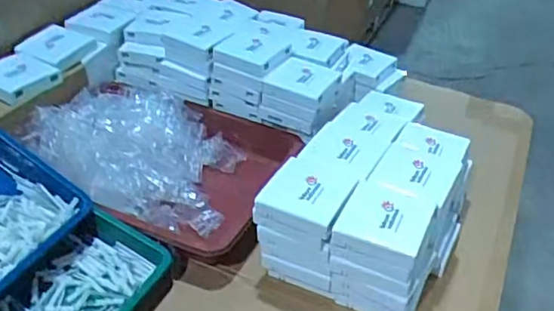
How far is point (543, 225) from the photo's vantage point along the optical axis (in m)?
1.83

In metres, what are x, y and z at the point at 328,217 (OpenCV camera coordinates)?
(0.052, 0.063, 0.576)

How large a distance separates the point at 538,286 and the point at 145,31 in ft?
5.15

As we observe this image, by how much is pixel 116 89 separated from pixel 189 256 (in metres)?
0.30

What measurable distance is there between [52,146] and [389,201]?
1.370 ft

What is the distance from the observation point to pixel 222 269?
674 millimetres

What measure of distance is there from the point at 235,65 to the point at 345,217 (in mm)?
305

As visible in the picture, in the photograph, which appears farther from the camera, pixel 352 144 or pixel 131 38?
pixel 131 38

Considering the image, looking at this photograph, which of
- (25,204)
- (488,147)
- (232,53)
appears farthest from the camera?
(488,147)

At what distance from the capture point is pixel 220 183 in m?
0.79

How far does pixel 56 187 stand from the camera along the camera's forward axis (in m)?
0.66

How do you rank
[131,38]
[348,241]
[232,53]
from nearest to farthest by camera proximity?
[348,241]
[232,53]
[131,38]

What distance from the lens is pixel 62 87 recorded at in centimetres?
79.0

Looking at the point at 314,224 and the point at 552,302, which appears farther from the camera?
the point at 552,302

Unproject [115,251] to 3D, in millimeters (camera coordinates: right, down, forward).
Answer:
(-184, 110, 652)

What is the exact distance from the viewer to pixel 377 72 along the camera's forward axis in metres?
0.90

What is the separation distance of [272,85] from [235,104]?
7.6 centimetres

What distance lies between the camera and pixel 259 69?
0.77 m

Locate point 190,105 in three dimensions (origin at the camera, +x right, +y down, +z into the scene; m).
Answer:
(-0.128, -0.074, 0.849)

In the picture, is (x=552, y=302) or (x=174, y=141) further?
(x=552, y=302)

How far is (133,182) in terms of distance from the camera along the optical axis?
70.9 centimetres

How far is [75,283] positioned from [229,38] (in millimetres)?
390

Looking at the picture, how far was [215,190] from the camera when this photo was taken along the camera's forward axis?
793mm
